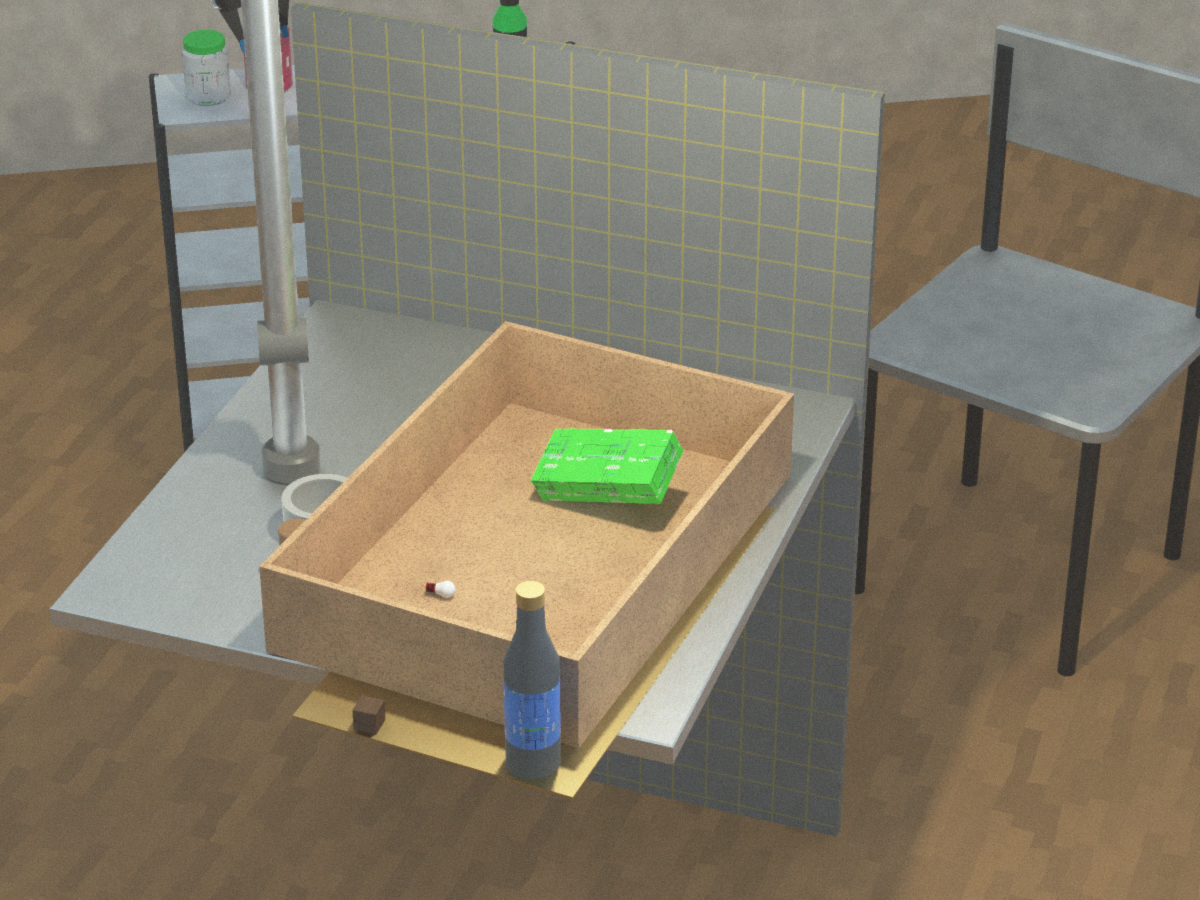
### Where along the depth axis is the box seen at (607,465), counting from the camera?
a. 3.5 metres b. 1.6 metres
a

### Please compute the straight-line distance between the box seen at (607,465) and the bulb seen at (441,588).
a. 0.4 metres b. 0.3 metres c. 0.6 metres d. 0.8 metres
b

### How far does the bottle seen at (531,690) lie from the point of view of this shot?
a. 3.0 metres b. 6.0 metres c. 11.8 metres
a

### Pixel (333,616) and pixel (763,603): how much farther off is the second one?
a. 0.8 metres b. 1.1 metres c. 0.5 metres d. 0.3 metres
a

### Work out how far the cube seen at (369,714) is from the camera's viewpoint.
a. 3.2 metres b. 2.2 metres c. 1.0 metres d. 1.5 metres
a

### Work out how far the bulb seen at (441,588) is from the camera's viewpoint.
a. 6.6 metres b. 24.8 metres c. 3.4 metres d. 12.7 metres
c

